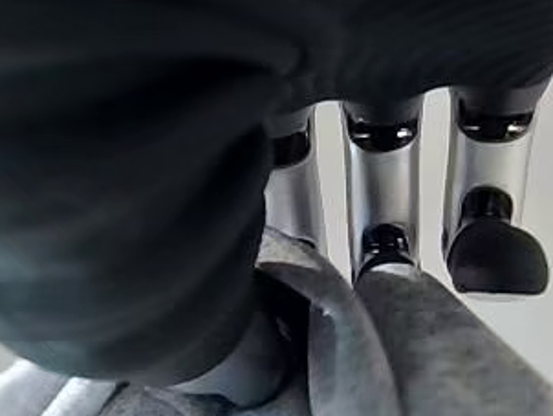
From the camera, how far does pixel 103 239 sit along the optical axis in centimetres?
6.3

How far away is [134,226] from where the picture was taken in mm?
64

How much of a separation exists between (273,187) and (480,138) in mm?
50

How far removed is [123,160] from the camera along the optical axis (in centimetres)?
5.9

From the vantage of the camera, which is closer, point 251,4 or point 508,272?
point 251,4

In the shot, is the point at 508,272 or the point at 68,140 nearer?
the point at 68,140

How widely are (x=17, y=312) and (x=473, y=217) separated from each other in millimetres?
110

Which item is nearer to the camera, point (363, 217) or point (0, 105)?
point (0, 105)

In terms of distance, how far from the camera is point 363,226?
0.532 feet

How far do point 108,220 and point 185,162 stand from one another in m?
0.01

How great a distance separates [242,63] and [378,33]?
0.069 feet

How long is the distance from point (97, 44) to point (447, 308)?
0.07 metres

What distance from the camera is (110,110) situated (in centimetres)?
5.8

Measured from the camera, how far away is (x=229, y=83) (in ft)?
0.21

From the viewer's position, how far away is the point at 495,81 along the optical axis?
0.321 feet

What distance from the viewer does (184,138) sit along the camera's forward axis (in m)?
0.06

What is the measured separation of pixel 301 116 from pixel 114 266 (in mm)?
75

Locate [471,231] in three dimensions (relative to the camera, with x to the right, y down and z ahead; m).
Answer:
(0.048, 0.006, 0.140)

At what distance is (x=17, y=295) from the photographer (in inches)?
2.62

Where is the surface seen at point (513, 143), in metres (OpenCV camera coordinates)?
(0.057, -0.015, 0.138)

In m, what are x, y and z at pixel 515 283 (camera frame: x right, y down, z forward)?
(0.057, 0.018, 0.134)
